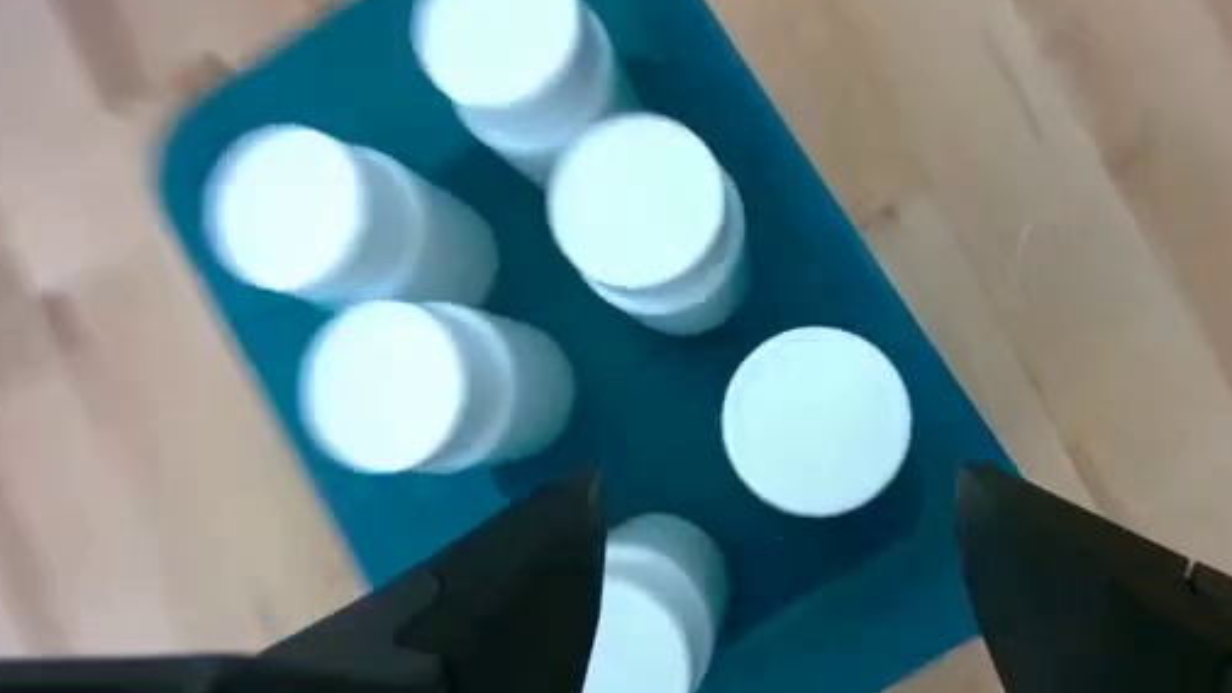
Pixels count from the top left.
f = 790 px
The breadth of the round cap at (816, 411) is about 3.4 cm.
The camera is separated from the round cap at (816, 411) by 14.4 cm.
